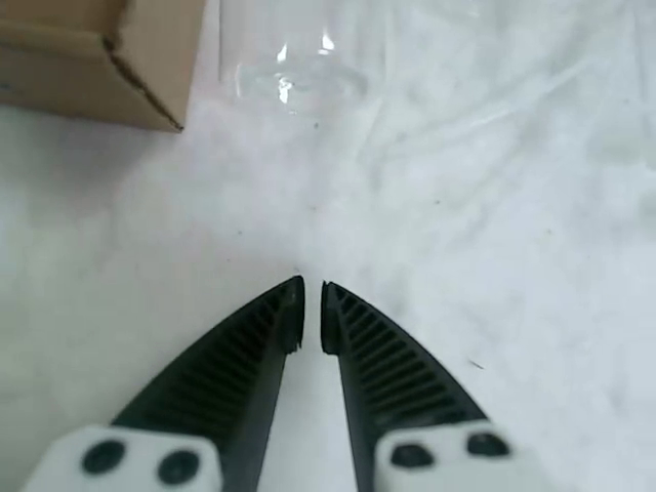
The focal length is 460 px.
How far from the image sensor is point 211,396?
0.089 metres

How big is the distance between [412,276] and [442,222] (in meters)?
0.019

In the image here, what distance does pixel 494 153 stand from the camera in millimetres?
145

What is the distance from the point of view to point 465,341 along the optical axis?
0.465ft

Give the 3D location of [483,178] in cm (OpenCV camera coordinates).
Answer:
(5.0, -1.9, 14.5)

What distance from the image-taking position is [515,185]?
146 millimetres

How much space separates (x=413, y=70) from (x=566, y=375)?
0.344 feet

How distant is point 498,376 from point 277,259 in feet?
0.249

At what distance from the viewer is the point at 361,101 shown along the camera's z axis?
146 mm

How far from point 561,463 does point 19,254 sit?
17.4cm

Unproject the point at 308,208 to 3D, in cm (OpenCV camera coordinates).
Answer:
(-0.4, -1.0, 14.3)

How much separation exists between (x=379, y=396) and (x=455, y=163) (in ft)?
0.273

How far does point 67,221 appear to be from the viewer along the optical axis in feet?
0.463

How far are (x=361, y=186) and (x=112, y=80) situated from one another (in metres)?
0.074

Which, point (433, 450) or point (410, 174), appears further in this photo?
point (410, 174)

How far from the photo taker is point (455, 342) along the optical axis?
14.2cm

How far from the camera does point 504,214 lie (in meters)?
0.145

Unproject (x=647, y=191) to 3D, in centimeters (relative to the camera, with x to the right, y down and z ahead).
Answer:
(10.3, -1.5, 14.7)

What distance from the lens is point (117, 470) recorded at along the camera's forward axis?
6.9 cm

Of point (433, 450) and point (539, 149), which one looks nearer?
point (433, 450)
